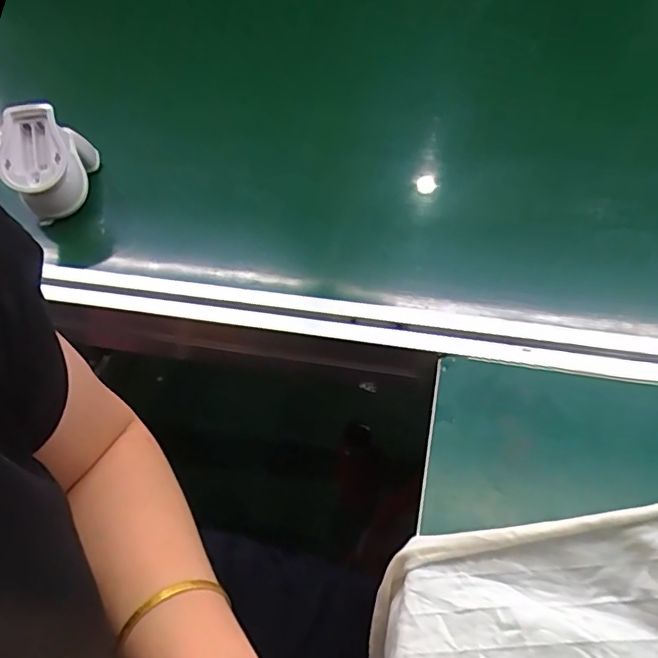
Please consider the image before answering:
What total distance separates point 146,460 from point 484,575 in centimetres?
22.8

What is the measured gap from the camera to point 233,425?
1.120 meters

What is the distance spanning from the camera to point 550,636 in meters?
0.269

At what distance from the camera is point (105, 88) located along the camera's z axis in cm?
116.9

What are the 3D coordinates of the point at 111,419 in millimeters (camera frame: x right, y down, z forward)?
(-148, 62, 362)

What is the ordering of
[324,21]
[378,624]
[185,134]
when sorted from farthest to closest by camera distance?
1. [185,134]
2. [324,21]
3. [378,624]

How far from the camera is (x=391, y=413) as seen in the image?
38.58 inches

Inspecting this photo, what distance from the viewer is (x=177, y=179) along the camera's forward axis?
1176 millimetres

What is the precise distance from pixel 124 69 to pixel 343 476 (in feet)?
3.236

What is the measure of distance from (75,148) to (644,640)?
23.53 inches

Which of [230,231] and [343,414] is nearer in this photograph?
[343,414]

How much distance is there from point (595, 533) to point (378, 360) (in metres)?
0.181

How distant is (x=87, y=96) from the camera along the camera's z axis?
1.174 m

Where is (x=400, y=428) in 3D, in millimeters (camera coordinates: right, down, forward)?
(132, 184, 980)

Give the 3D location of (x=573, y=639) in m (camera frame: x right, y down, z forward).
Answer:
(0.123, 0.157, 0.267)

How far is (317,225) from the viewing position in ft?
3.473

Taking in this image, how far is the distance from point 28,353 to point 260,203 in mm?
885

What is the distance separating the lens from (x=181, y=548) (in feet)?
1.051

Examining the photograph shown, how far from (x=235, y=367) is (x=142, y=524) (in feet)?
2.537

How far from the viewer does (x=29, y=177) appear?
49.2 cm

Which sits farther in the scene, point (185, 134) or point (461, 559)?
point (185, 134)

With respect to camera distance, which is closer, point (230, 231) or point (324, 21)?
point (324, 21)

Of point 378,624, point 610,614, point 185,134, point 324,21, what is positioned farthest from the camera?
point 185,134
